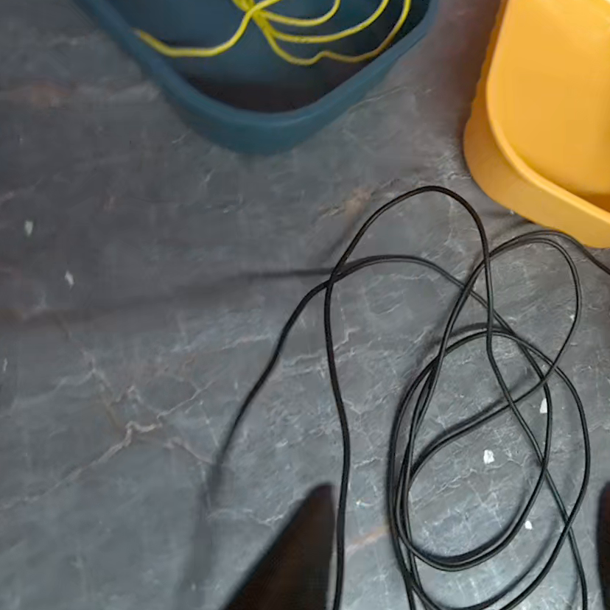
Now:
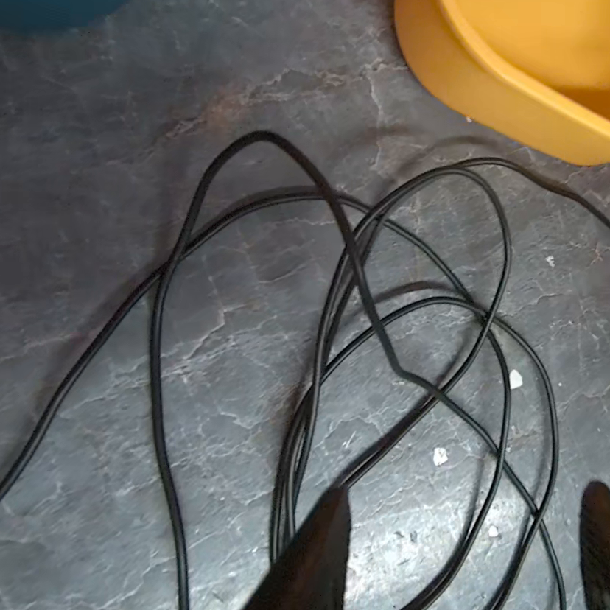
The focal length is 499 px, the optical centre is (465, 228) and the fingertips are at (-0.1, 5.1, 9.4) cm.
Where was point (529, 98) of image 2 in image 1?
[556, 199]
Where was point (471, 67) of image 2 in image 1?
[515, 178]
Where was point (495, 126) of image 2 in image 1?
[532, 218]
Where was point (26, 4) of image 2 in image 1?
[262, 143]
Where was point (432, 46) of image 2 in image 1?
[488, 164]
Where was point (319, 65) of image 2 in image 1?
[413, 175]
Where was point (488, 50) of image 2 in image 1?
[526, 167]
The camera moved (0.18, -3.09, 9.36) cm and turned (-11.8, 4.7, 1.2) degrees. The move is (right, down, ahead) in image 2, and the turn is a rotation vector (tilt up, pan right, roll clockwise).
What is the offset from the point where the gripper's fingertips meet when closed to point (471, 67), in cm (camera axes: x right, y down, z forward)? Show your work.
Same point in image 1: (515, 178)
Lens distortion: small
Corrected for the turn = (515, 178) rotated by (11.8, -4.7, -1.2) degrees = (473, 70)
Shift in y = 70 - 67 = 3 px, too small to triangulate
Depth ≈ 18.5 cm
Right of the camera ≈ 0.2 cm
Down from the camera ≈ -5.6 cm
Offset = (right, down, depth) - fingertips = (0.2, -5.6, 18.5) - (-0.1, 5.1, 9.4) = (0.3, -10.7, 9.1) cm
Is that point where the fingertips would close? no
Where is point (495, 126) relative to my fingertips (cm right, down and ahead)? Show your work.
Same point in image 1: (532, 218)
Lens distortion: small, but non-square pixels can throw off triangulation
Depth ≈ 23.1 cm
Right of the camera ≈ 1.4 cm
Down from the camera ≈ -4.4 cm
Offset = (right, down, depth) - fingertips = (1.4, -4.4, 23.1) - (-0.1, 5.1, 9.4) = (1.5, -9.5, 13.7) cm
Is that point where the fingertips would close? no
